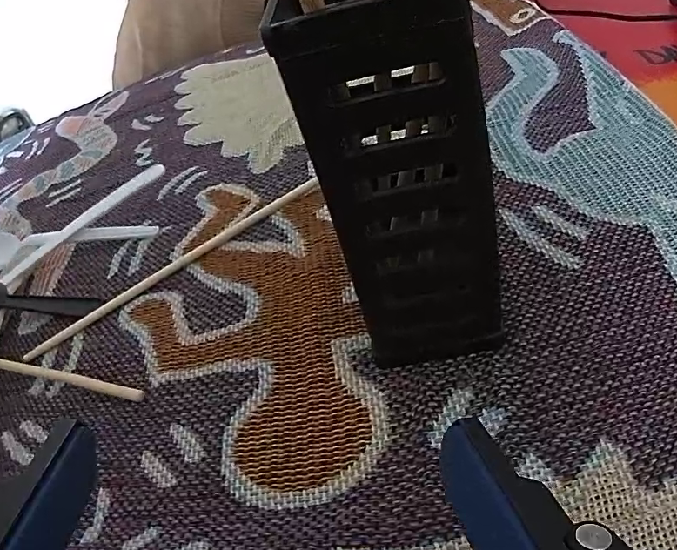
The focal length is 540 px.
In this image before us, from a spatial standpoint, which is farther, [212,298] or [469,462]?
[212,298]

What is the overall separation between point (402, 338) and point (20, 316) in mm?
225

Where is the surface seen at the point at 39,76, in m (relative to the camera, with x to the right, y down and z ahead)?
(-1.065, -0.742, 1.640)

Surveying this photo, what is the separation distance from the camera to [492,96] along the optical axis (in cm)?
29.9

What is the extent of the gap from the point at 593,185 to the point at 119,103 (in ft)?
1.467

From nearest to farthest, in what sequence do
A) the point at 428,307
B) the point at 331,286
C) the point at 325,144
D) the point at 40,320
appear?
the point at 325,144 → the point at 428,307 → the point at 331,286 → the point at 40,320

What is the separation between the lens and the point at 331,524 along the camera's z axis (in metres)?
0.147

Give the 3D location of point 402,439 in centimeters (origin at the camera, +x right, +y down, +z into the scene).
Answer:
(2.1, 5.2, 16.4)

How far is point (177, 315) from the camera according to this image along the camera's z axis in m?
0.234

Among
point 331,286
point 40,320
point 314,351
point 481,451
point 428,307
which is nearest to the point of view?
point 481,451

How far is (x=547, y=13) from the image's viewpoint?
1.275ft

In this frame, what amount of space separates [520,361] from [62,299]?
0.234 metres

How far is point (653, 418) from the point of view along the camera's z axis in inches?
5.60

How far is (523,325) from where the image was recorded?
7.19 inches

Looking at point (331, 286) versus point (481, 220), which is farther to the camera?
point (331, 286)

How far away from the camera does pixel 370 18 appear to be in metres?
0.105

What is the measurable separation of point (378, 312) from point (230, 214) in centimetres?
14.0

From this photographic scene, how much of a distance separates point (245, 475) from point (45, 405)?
4.42 inches

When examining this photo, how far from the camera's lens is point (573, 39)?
0.318 meters

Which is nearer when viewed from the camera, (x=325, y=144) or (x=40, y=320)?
(x=325, y=144)

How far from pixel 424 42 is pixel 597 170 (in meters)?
0.157

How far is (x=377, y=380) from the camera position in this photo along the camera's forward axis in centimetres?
18.3

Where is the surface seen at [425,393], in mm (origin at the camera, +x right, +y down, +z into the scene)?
(30, 39, 174)
